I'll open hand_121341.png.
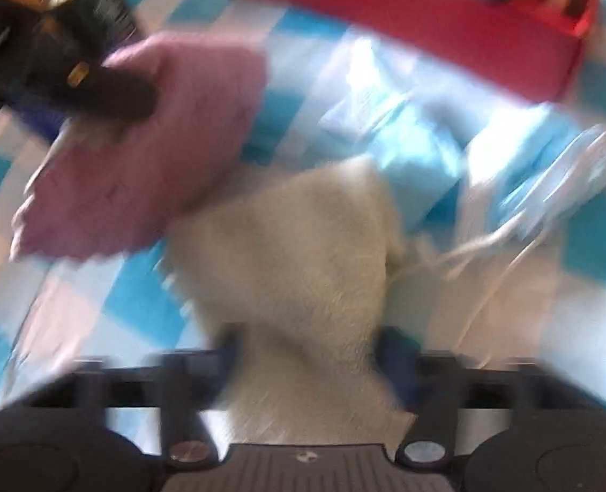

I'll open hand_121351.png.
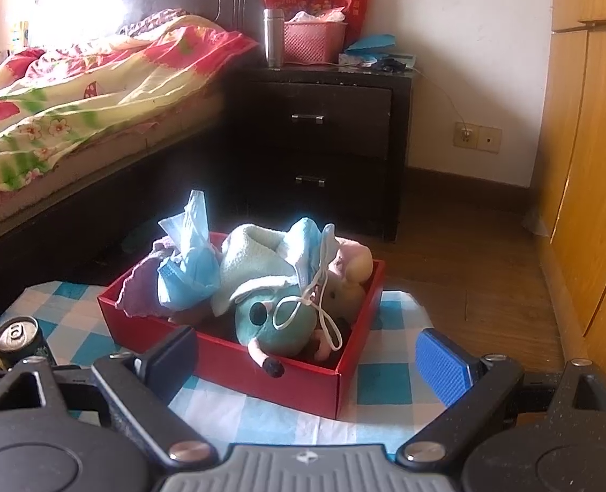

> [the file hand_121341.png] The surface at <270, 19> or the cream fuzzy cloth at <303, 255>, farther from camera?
the surface at <270, 19>
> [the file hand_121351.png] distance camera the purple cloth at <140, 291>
about 36.4 cm
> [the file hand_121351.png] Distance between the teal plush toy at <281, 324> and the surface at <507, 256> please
about 98.1 cm
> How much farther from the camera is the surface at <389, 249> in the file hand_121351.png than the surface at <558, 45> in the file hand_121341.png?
97.3 cm
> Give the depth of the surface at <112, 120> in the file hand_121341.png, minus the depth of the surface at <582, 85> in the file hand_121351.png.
-61.4 cm
